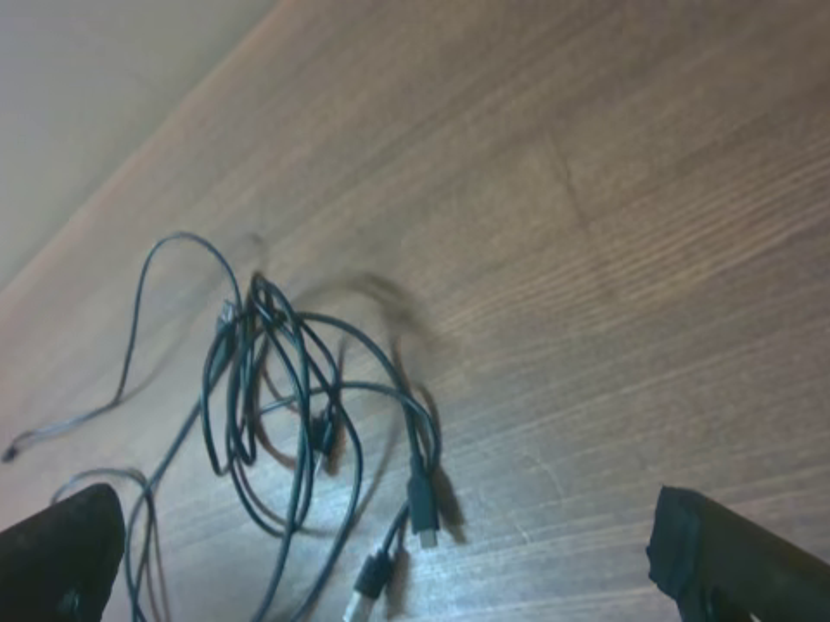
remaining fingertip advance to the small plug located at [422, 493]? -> 0.119 m
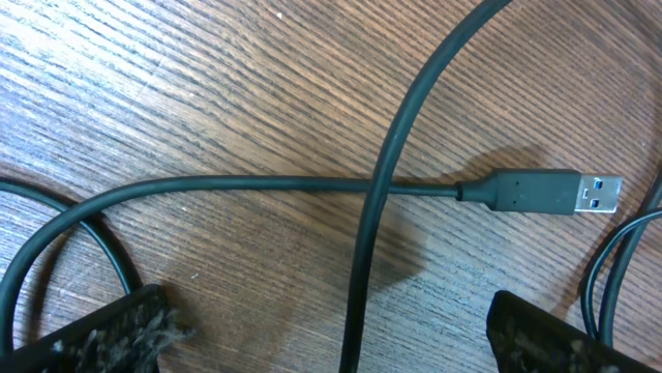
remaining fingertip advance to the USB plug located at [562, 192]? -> 0.024 m
